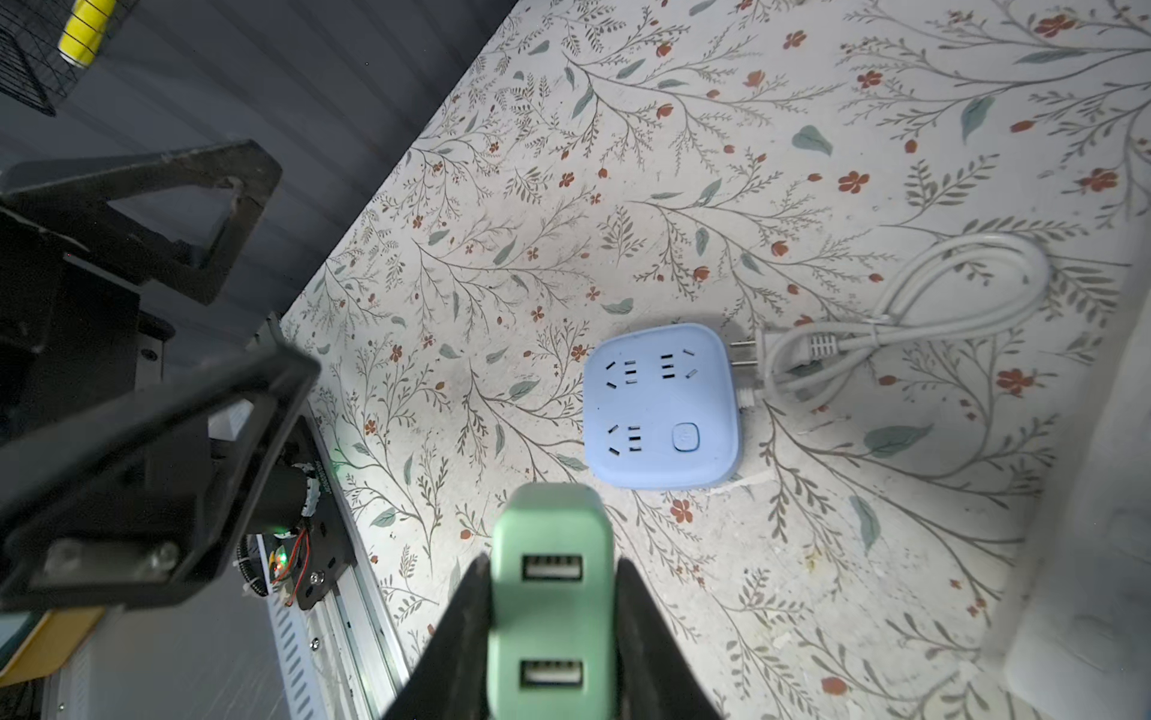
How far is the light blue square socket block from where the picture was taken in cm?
26 cm.

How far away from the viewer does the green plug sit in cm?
8 cm.

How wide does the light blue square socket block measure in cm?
10 cm.

